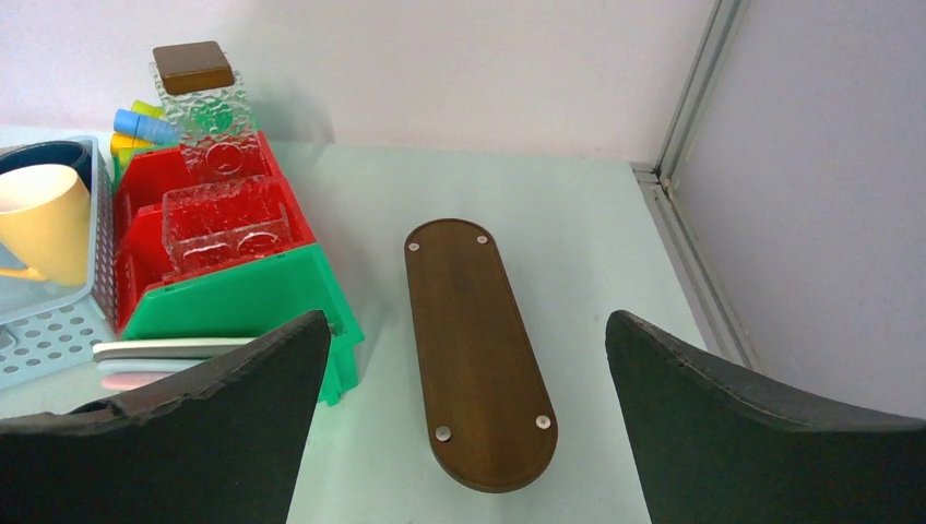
Operator: teleop check: sideways distance from claw to the light blue basket at (56, 317)?
Robot: Looks like 33.2 centimeters left.
Operator: Is the brown block at (194, 68) on the gripper's right or left side?
Robot: Going by the photo, left.
Operator: Moving forward 20 centimeters along where it's aimed, does the hand stay short of the light blue basket at (56, 317)?
Robot: No
Operator: What depth would a depth sensor at the camera report for the brown block at (194, 68)?
Robot: It's roughly 44.5 centimeters from the lens.
